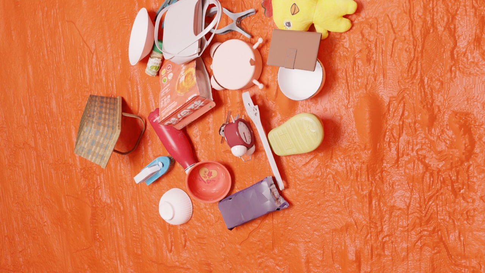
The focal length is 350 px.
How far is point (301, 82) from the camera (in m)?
0.80
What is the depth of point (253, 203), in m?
0.93
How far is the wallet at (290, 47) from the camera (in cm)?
80.1
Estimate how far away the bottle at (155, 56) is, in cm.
107.8
